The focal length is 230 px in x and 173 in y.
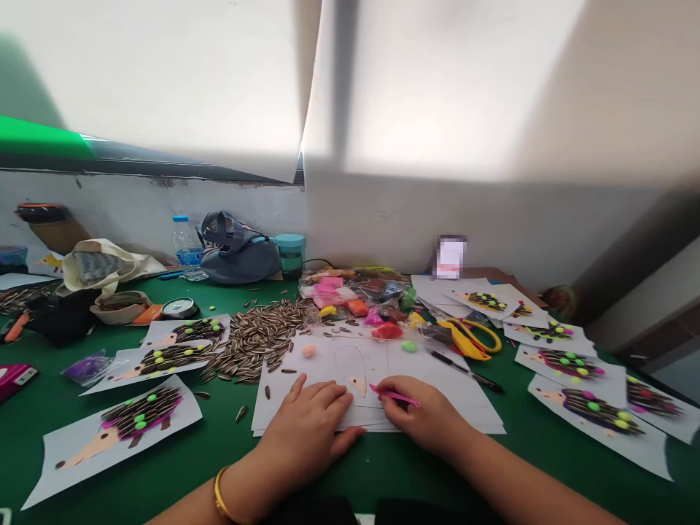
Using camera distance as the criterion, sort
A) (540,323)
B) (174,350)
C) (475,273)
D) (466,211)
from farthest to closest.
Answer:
(475,273)
(466,211)
(540,323)
(174,350)

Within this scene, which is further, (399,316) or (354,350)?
(399,316)

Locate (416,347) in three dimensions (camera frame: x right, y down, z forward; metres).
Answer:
(0.128, 0.218, 0.444)

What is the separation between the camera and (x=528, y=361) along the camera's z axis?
43.8cm

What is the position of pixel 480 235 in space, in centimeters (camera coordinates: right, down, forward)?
(38.7, -10.5, 69.3)

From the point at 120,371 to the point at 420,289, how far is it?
25.44 inches

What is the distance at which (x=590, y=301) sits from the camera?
78.7 cm

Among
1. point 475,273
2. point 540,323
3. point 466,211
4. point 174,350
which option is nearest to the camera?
point 174,350

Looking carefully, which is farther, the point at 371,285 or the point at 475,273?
the point at 475,273

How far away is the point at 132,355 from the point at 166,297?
225 millimetres

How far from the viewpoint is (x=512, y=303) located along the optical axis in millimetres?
555

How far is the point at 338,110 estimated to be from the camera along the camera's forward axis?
0.477m

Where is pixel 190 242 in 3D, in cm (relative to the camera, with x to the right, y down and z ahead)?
(-41.9, -7.0, 61.0)

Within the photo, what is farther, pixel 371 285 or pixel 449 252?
pixel 449 252

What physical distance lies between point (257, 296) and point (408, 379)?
42.5 cm

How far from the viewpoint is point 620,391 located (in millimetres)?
378

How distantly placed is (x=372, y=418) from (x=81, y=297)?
0.638 metres

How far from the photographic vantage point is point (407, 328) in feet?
1.561

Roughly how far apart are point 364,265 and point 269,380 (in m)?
0.468

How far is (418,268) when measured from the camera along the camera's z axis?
29.58 inches

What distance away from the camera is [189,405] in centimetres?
32.5

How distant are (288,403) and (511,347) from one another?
0.443 metres

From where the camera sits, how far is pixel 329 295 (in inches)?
21.08
